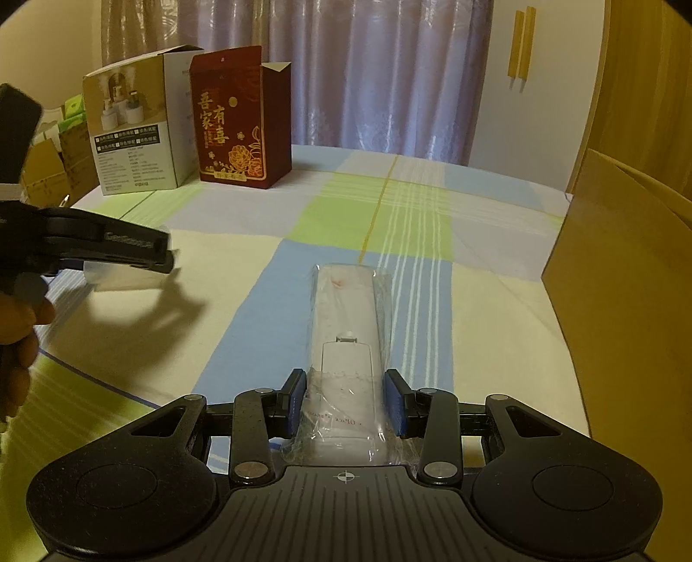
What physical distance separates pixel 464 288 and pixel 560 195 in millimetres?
364

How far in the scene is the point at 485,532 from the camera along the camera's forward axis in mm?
39

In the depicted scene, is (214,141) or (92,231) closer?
(92,231)

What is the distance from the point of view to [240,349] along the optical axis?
0.197 meters

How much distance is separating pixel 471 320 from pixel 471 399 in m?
0.067

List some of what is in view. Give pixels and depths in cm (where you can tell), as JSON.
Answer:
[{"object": "open cardboard box", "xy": [626, 302]}, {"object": "curtain", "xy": [368, 73], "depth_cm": 104.9}]

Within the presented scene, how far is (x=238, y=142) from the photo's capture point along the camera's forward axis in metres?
0.318

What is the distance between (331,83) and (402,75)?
286 millimetres

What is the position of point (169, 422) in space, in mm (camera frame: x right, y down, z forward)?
(-48, 33, 74)

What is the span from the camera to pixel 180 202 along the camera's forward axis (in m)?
0.330

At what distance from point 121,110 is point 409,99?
112.4 cm

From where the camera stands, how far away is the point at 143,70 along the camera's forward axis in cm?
24.0

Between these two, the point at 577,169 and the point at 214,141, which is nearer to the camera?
the point at 214,141

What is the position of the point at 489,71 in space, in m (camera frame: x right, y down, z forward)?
(0.510, -0.807, 0.851)

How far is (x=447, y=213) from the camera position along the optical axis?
33.9 cm

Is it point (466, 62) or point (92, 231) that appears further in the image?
point (466, 62)

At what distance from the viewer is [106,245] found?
0.141 m

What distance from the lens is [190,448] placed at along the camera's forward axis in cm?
6.4
